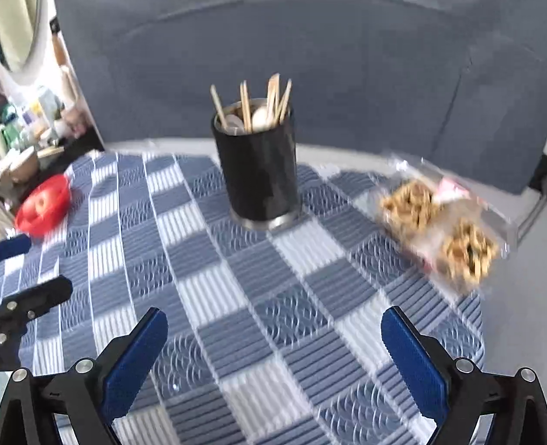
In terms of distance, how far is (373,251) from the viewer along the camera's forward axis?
355mm

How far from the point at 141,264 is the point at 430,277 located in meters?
0.425

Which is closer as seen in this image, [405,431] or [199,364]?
[405,431]

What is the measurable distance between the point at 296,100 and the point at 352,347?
16.65 inches

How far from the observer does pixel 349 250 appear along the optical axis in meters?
0.360

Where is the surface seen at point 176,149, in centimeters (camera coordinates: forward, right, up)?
(61.2, -23.8, 18.2)

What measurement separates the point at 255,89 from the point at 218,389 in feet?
1.628

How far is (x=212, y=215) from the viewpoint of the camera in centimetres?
43.3

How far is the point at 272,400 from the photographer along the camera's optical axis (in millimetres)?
236

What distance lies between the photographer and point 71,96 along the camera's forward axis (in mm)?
586

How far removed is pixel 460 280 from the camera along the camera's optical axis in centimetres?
27.7

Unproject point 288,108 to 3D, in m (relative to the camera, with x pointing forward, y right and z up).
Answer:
(0.328, 0.020, 0.150)

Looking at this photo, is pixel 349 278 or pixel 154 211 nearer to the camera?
pixel 349 278

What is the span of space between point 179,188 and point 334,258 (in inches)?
12.68

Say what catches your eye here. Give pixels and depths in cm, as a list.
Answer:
- apple (44,205): 42.2 cm
- black utensil cup (257,170): 32.7 cm

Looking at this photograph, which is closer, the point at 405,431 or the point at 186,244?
the point at 405,431

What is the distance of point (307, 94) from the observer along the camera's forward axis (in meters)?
0.451

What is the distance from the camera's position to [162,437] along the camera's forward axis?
0.666 feet
